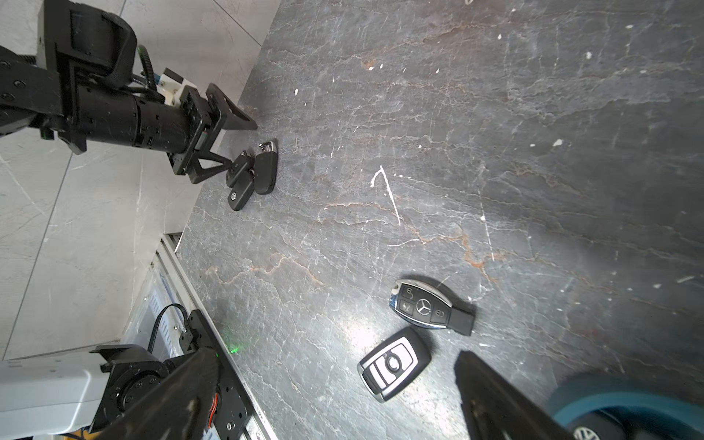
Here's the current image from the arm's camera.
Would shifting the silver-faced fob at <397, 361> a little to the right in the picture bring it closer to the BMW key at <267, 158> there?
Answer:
no
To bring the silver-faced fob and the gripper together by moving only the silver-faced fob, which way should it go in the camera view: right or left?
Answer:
left
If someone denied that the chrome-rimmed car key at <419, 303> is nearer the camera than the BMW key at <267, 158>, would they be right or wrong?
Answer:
wrong
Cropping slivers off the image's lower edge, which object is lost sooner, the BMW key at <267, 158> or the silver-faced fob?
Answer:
the silver-faced fob
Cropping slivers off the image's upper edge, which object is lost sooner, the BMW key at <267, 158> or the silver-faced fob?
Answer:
the BMW key
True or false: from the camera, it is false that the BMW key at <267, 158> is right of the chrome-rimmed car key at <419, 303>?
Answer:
true
